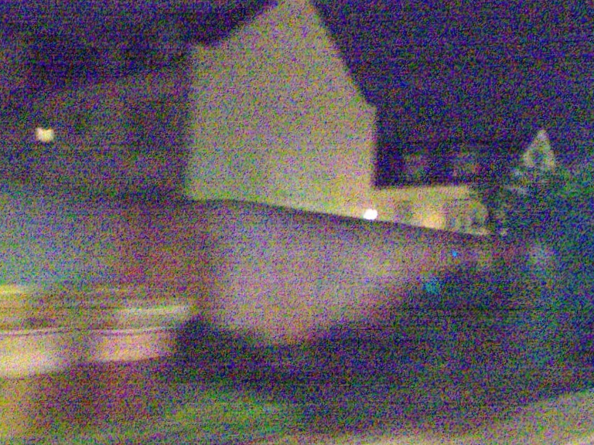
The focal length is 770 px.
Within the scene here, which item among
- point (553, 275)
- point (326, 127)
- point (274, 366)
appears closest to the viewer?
point (274, 366)

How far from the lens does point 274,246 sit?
300 inches

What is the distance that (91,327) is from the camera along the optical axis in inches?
200

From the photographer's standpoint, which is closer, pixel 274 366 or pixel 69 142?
pixel 274 366

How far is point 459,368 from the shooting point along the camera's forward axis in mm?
8843

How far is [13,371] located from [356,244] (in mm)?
4996

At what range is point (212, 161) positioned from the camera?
73.9ft

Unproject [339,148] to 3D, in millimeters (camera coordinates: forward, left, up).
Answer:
(28153, -1387, 2482)

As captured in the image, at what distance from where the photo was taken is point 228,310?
277 inches

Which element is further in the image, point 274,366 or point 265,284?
point 265,284

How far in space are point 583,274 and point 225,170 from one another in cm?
1267

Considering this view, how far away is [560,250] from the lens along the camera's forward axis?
1097 centimetres

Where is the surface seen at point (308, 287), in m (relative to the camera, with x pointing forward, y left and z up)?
(8.12, -0.10, -0.65)

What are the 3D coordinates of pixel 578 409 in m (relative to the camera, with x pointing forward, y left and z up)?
(8.26, -2.73, -1.80)

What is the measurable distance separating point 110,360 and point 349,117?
24275 mm

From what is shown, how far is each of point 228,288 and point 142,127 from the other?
17.2 meters

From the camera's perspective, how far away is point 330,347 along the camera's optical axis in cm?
807

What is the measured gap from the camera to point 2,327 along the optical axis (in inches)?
175

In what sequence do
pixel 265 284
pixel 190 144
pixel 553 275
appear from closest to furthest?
pixel 265 284
pixel 553 275
pixel 190 144

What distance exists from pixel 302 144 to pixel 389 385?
19140 mm

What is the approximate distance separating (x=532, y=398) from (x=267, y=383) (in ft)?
11.3

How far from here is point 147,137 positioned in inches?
914
